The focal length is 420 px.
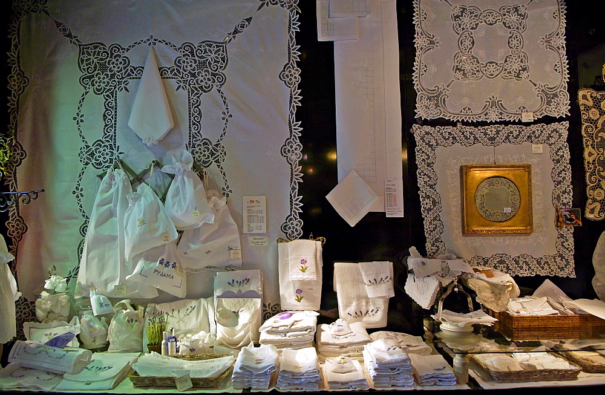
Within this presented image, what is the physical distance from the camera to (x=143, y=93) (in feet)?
10.0

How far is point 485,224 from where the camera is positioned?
311cm

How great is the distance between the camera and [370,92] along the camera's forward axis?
316cm

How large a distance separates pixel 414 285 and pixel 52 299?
100 inches

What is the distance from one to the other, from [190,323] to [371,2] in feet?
9.08

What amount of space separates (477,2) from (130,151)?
2890 mm

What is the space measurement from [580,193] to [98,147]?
3674 millimetres

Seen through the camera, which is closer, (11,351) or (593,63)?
(11,351)

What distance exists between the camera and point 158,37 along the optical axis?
3.17m

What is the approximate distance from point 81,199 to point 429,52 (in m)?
2.87

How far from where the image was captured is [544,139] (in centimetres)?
315

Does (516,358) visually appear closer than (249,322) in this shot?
Yes

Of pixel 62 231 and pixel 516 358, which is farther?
pixel 62 231

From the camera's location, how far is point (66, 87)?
3.20 meters

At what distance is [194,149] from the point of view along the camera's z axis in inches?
123

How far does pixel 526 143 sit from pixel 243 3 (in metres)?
2.40

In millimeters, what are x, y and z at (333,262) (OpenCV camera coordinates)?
(233, 490, 3113)

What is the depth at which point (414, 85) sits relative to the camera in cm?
318

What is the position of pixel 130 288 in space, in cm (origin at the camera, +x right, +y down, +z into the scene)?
(-124, 66, 300)

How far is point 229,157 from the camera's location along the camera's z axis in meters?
3.13

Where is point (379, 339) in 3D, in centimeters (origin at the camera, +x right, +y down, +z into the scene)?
(50, 94, 274)
